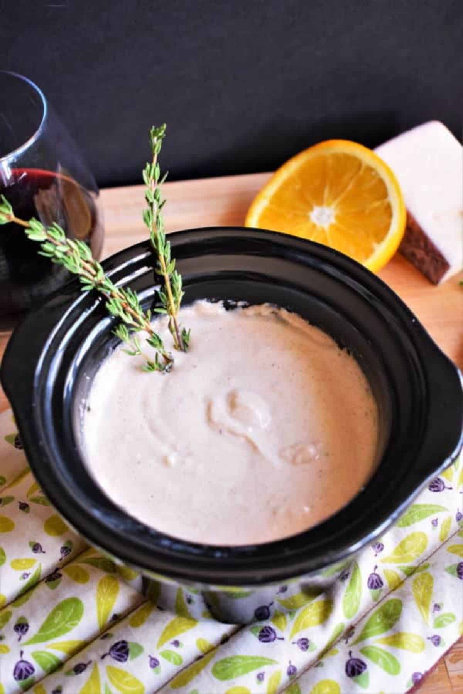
[request] What's the grasp width for the half orange?
A: 15.9 cm
B: 7.4 cm
[reply] B
[request] What's the real length of the thyme sprig at (162, 244), longest dimension?
A: 16.4 cm
B: 5.3 cm
C: 28.7 cm
D: 9.4 cm
[reply] D
[request] Is it the half orange or the thyme sprig at (162, 244) that's farther from the camera?
A: the half orange
B: the thyme sprig
[reply] A
